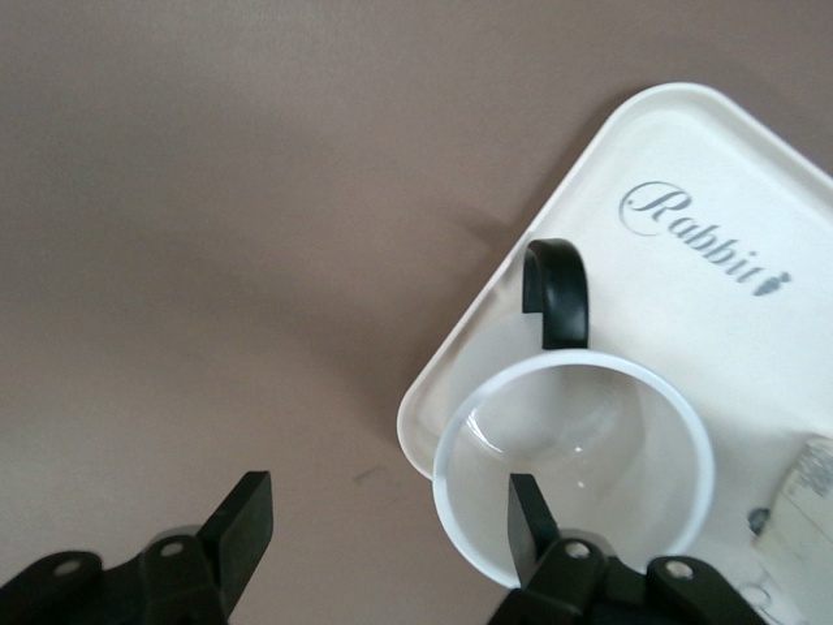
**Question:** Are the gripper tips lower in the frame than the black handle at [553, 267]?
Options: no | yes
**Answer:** yes

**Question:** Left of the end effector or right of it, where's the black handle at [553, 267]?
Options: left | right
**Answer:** right

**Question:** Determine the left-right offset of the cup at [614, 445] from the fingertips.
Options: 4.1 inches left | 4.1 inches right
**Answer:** 4.1 inches right

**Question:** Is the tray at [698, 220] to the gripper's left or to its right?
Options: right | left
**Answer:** right

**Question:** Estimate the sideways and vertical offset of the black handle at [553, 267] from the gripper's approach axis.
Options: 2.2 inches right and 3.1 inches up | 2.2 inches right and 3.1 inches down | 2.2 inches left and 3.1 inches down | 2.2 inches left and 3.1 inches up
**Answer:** 2.2 inches right and 3.1 inches up

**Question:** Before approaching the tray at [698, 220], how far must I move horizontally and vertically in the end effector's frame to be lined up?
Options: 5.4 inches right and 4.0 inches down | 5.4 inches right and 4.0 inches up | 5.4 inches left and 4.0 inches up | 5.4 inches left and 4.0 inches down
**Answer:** 5.4 inches right and 4.0 inches up

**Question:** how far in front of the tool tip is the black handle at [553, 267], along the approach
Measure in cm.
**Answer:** 1.7 centimetres

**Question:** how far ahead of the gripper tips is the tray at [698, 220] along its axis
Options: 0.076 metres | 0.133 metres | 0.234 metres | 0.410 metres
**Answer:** 0.076 metres

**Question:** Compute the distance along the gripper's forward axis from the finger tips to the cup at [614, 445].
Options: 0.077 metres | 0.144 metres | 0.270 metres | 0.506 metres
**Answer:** 0.077 metres

